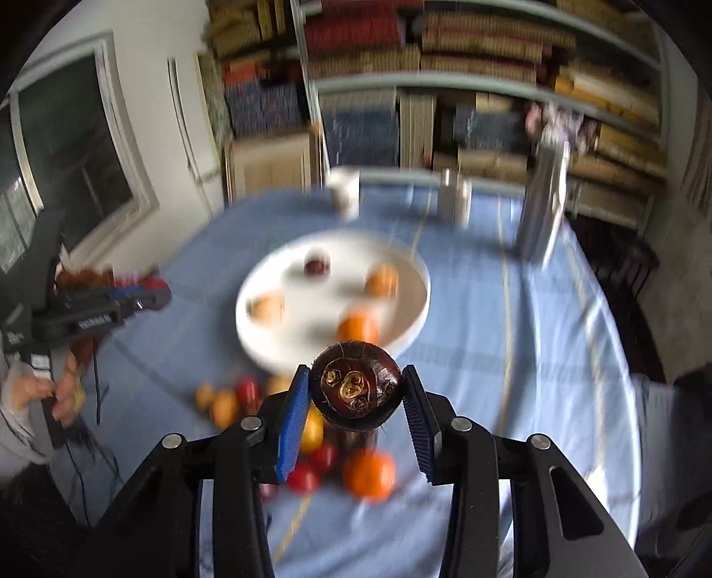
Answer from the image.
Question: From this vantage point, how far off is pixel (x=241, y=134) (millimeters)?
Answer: 1375mm.

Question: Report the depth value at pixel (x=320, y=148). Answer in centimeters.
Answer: 122.5cm.

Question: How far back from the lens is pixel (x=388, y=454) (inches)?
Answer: 9.1in.

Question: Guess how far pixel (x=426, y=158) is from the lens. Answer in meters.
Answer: 1.213m.

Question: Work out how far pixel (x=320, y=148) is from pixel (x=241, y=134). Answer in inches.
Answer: 24.7in.

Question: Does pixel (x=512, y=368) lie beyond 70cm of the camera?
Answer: Nope.

